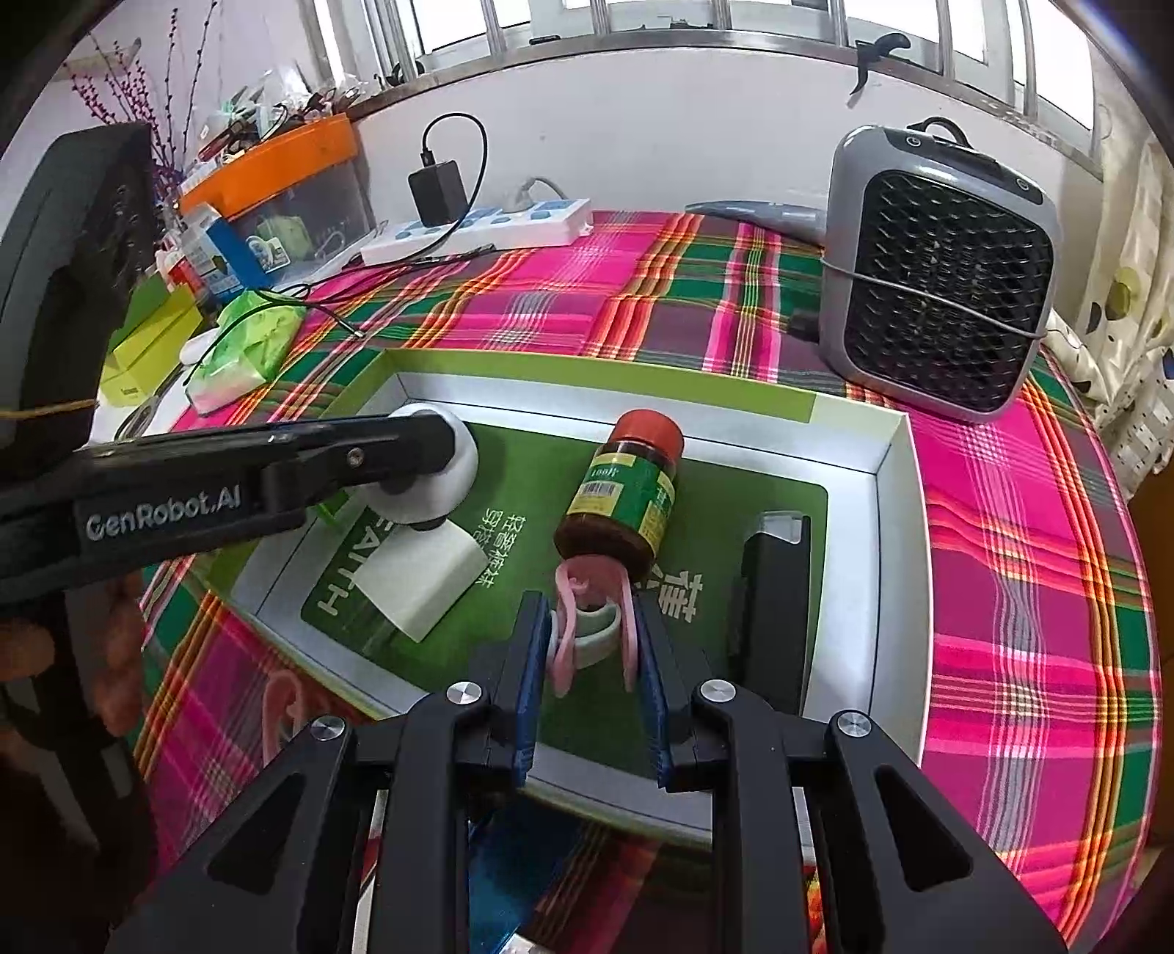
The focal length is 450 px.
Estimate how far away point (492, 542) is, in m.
0.17
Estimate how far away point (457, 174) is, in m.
0.37
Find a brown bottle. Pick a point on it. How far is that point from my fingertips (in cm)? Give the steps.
Where the fingertips would meet: pixel (587, 617), depth ~ 12.9 cm
Brown bottle: pixel (617, 514), depth ~ 12.6 cm
Ahead = object depth - fingertip depth = 12.6 - 12.9 = -0.3 cm
Right of the fingertips ~ 0.8 cm
Down from the fingertips ~ -3.0 cm
Total distance = sqrt(ahead**2 + right**2 + down**2) = sqrt((-0.3)**2 + 0.8**2 + (-3.0)**2) = 3.1 cm
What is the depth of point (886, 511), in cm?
13.9
